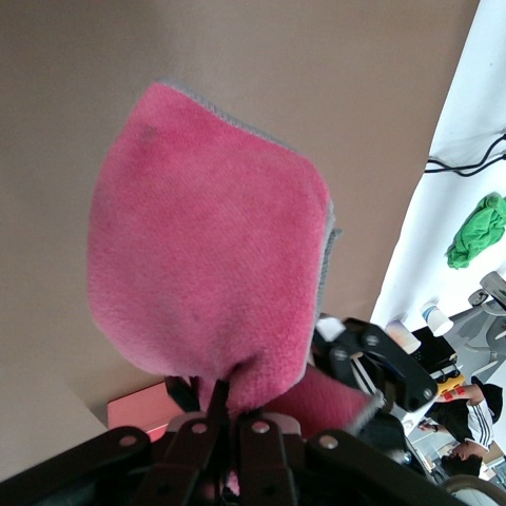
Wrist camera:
check: width of the crimson-pink cloth at pixel <210, 220> < 22 centimetres?
Answer:
yep
I want to know how far the crimson-pink cloth at pixel <210, 220> is from the camera.
Answer:
14.7 centimetres
